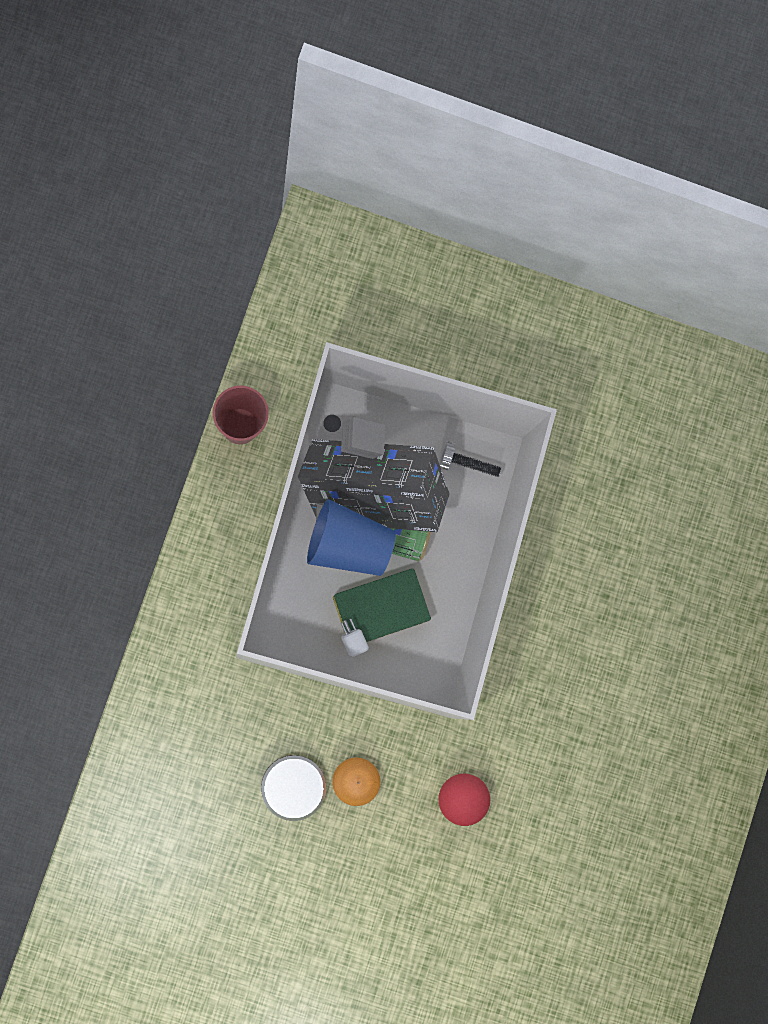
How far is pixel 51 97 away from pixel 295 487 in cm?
124.5

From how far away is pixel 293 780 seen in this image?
7.554 ft

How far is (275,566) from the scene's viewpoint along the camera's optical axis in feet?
7.751

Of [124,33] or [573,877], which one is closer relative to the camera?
[573,877]

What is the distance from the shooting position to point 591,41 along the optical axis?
335.5 cm

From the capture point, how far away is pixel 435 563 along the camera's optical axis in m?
2.382

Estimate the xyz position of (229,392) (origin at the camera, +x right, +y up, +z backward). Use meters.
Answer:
(-0.201, 0.156, -2.288)

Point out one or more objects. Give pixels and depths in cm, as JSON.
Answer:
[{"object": "sponge", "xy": [383, 605], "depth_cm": 232.9}, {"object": "charger", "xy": [353, 640], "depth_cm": 228.4}]

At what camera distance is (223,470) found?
93.43 inches

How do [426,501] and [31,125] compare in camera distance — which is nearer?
[426,501]

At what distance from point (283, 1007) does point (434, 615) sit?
1.812 ft

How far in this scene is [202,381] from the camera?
10.564 ft

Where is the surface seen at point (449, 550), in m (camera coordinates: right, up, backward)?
(0.089, -0.052, -2.385)

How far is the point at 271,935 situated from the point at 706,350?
994 millimetres

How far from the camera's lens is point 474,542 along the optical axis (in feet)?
7.840

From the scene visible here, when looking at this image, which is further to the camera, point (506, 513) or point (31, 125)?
point (31, 125)

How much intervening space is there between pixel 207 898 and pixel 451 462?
2.187 feet

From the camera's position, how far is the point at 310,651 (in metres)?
2.354
